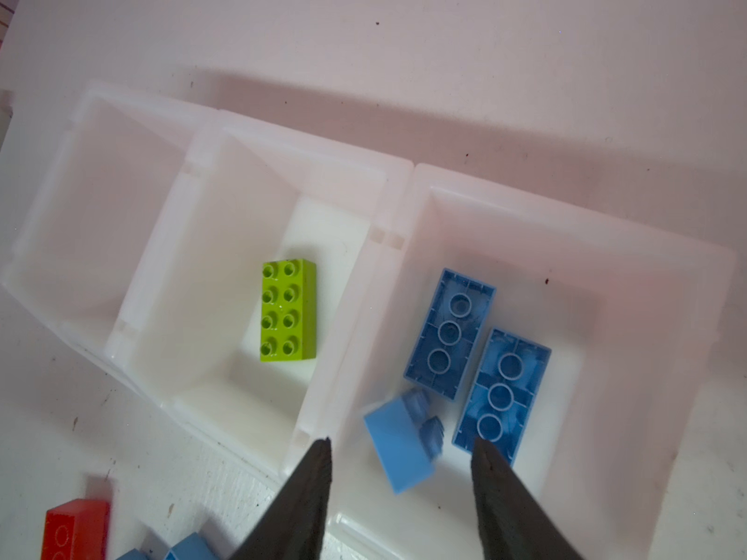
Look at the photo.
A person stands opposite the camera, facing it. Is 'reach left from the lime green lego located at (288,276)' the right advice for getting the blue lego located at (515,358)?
Yes.

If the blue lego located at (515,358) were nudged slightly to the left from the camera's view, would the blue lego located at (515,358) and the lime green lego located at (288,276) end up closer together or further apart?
Closer together.

